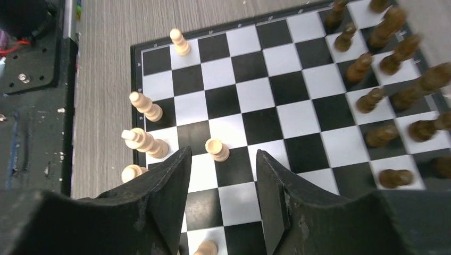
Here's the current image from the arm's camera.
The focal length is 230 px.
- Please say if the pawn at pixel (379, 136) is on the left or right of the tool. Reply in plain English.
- The pawn at pixel (379, 136) is positioned to the gripper's right.
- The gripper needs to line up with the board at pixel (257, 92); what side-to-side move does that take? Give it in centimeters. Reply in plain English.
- The left-right offset of the board at pixel (257, 92) with respect to the end effector is 3.2 cm to the right.
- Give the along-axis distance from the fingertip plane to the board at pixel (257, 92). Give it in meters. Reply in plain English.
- The forward offset of the board at pixel (257, 92) from the gripper's fingertips along the gripper's axis is 0.084 m.
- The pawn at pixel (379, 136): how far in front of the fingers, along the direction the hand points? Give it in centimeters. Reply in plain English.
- Ignoring sideways offset, the pawn at pixel (379, 136) is ahead of the fingertips along the gripper's pointing direction by 2.6 cm.
